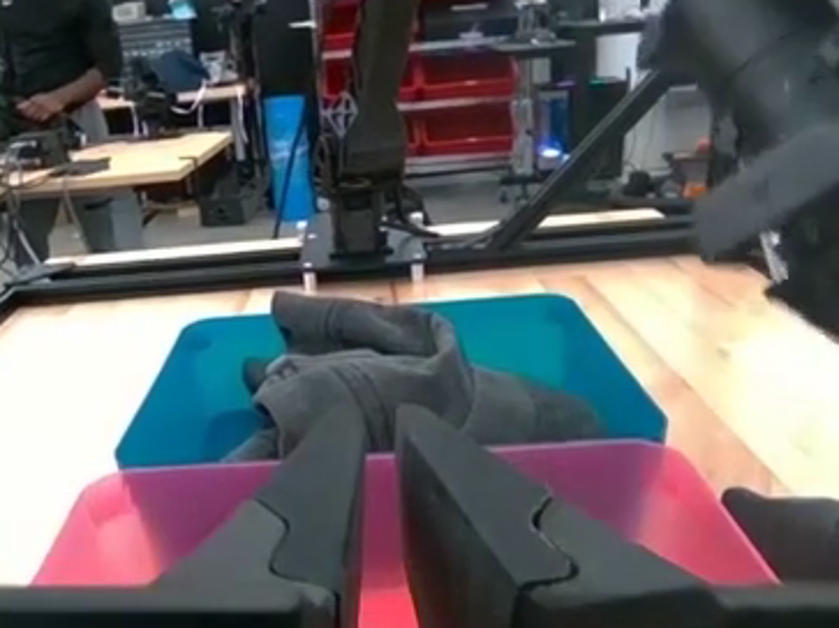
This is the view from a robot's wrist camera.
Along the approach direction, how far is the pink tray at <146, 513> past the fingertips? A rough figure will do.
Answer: 20 cm
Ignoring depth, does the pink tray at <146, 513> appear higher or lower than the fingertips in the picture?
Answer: lower
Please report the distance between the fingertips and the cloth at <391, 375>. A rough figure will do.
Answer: 27 cm
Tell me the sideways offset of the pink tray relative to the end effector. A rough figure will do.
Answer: left 9 cm
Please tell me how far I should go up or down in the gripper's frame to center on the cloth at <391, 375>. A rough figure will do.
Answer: down 10 cm
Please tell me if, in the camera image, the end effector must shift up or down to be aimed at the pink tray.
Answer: down
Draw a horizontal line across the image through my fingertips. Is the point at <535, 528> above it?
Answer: no
